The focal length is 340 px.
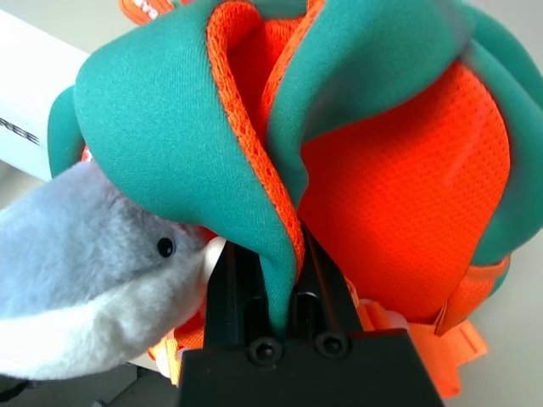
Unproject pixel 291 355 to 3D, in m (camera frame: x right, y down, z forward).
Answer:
(0.005, 0.031, 0.068)

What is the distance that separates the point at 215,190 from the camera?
75mm

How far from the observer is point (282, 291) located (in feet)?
0.284

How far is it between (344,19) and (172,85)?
4.2 cm

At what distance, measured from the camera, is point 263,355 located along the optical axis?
69 mm

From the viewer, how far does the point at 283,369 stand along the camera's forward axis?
65mm

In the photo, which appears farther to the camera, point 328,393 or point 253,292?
point 253,292

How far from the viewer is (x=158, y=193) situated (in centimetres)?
7.9

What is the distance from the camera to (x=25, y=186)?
354 mm

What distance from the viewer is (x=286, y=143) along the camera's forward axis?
0.084 m

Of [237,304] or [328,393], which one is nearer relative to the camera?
[328,393]

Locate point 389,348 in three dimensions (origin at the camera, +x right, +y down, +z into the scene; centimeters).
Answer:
(2.5, 3.0, 6.9)

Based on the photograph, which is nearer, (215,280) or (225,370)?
(225,370)

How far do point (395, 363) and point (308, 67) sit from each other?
6.7 cm

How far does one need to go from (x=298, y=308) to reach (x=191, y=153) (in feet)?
0.160

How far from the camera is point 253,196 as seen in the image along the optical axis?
0.247 feet
